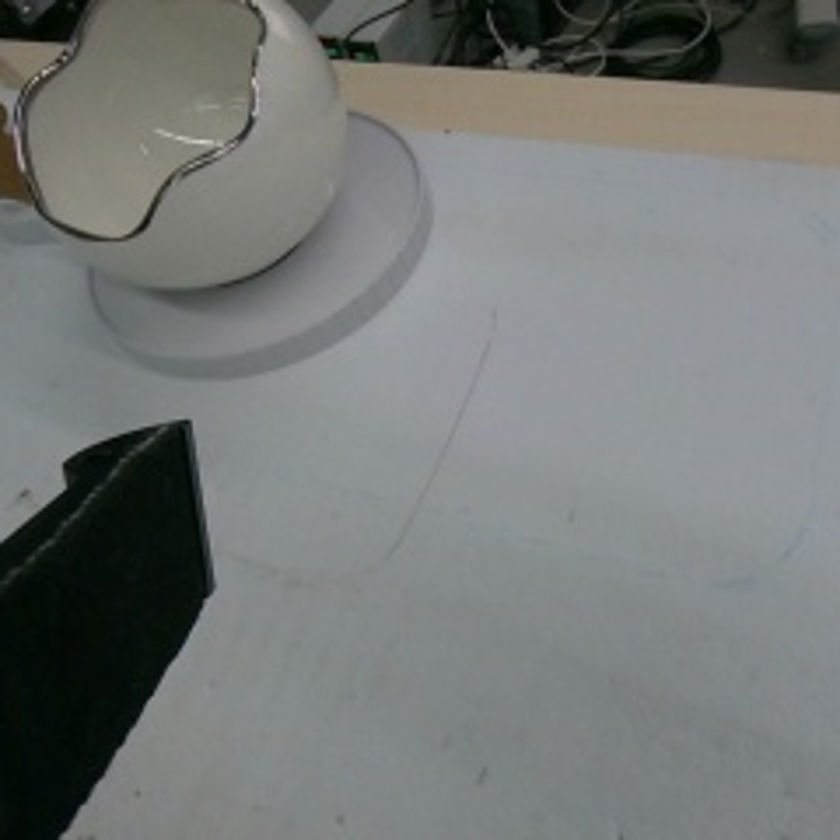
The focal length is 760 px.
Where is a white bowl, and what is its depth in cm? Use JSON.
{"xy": [180, 113], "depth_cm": 35.2}
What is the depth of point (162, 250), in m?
0.284
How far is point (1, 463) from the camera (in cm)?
32.5
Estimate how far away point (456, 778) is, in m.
0.225
